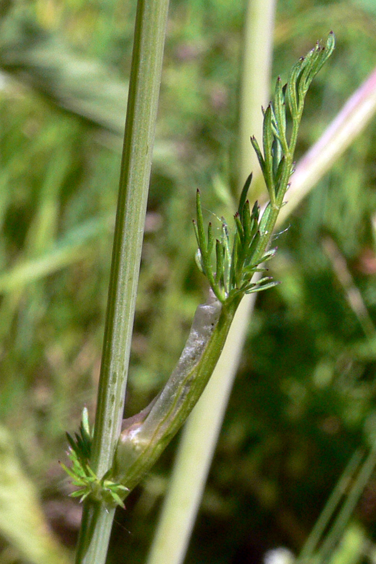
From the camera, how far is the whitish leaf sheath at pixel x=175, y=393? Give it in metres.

0.113m

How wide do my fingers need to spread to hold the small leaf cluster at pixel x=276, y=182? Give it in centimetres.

0.9cm

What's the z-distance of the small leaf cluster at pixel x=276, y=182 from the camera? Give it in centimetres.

10.9cm

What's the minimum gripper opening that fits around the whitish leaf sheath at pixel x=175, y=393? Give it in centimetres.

0.4cm

